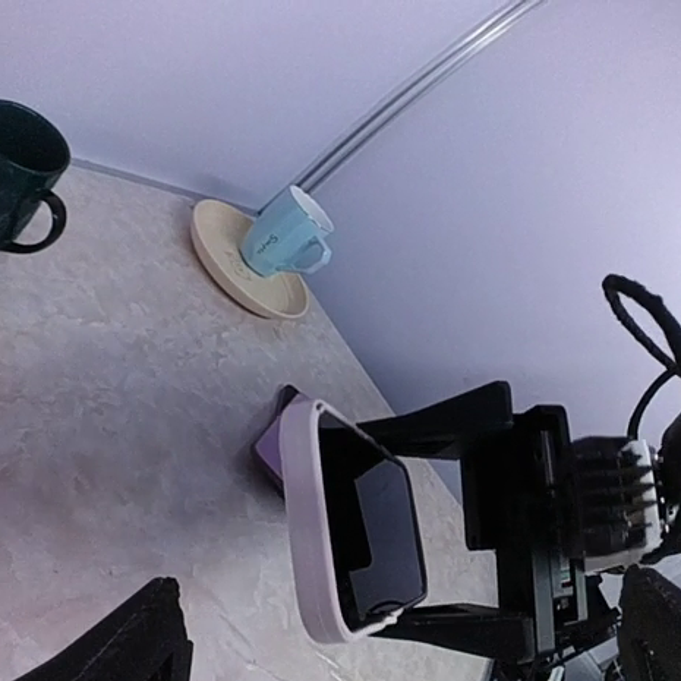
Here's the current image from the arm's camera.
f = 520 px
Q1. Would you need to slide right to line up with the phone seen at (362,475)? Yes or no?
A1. no

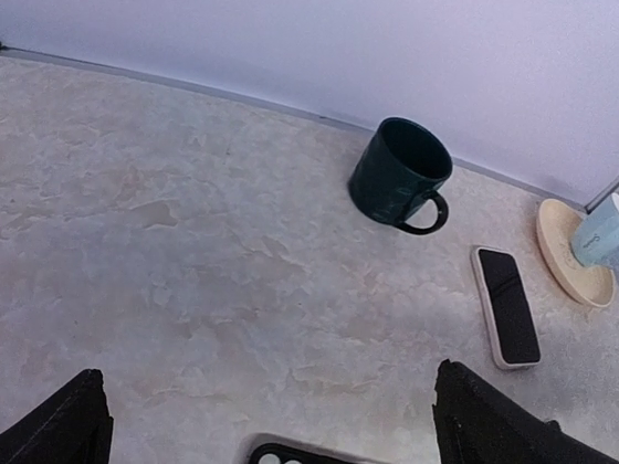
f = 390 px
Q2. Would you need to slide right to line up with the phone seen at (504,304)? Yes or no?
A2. yes

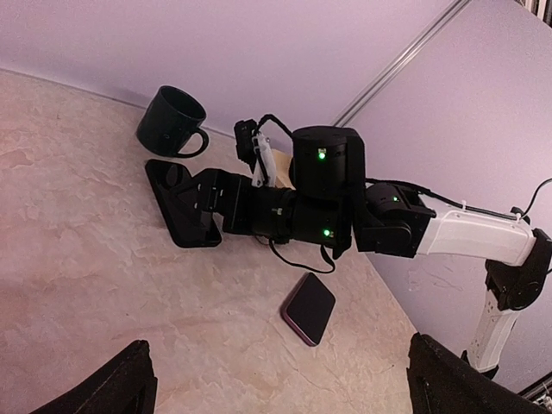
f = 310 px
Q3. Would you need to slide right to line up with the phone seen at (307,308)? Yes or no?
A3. yes

